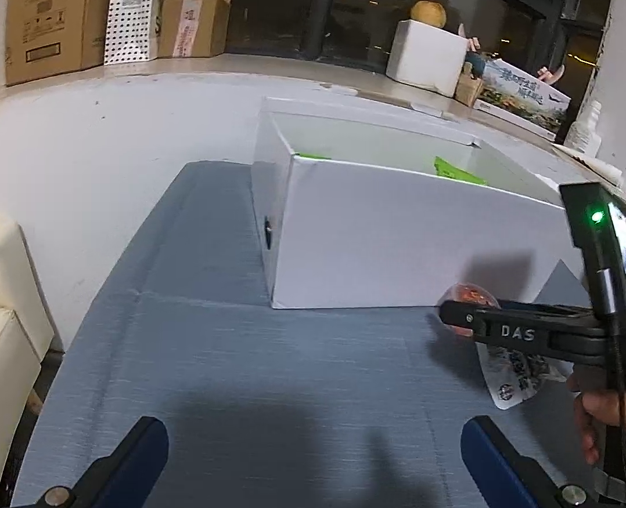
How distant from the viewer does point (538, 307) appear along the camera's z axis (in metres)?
0.24

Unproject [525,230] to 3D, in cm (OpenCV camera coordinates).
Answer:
(17.7, -2.6, 26.4)

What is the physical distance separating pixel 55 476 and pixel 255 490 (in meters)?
0.12

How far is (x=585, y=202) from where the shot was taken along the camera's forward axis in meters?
0.15

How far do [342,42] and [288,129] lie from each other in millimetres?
736

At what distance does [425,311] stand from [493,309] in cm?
9.9

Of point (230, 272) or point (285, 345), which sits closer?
point (285, 345)

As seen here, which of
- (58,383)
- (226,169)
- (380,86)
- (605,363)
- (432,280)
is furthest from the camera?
(380,86)

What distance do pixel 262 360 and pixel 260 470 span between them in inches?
2.97

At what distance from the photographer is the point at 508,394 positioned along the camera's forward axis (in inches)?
8.80

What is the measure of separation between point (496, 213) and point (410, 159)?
202 mm

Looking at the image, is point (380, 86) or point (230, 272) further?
point (380, 86)

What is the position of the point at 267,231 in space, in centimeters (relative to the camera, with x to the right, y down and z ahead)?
(-3.5, -1.8, 27.4)

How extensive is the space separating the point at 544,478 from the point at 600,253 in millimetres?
138

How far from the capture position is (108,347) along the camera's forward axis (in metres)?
0.21

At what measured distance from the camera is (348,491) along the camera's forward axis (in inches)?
6.20

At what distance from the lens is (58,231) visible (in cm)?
55.9

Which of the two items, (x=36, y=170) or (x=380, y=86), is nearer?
(x=36, y=170)

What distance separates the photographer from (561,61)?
83.5 cm

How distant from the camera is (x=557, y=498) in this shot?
53 mm

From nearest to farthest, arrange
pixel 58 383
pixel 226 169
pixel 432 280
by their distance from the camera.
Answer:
pixel 58 383 → pixel 432 280 → pixel 226 169

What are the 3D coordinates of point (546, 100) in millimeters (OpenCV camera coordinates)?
(620, -451, 756)

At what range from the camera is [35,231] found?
1.803 ft
